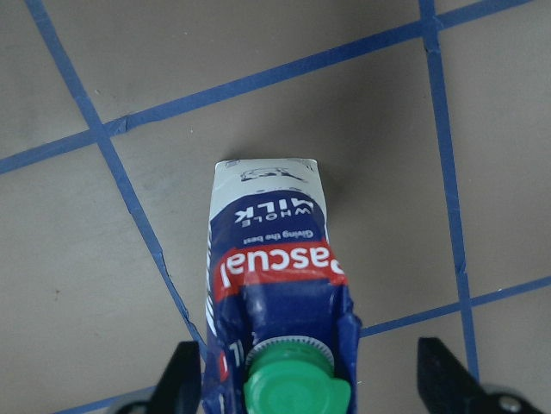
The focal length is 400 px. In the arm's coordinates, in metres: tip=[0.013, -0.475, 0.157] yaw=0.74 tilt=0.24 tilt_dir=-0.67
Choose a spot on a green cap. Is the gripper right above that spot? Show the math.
Green cap: at (289, 381)
Going straight down, the gripper lands at: (306, 351)
Offset right in the image ≈ -0.009 m
Offset up in the image ≈ 0.014 m (as if seen from straight overhead; perspective puts the point's pixel below the landing spot)
Image right, in the arm's axes = (cos(yaw), sin(yaw)) = (cos(0.74), sin(0.74)) = (0.738, 0.674)
Image up, in the arm's axes = (-sin(yaw), cos(yaw)) = (-0.674, 0.738)
Move = offset right × image right + offset up × image up = -0.009 × (0.738, 0.674) + 0.014 × (-0.674, 0.738) = (-0.016, 0.004) m
Goal = tip + move = (0.013, -0.475) + (-0.016, 0.004) = (-0.003, -0.471) m
Distance to move = √((-0.016)² + 0.004²) = 0.016 m
Lined up (within 0.02 m)? 0.016 < 0.02, so yes
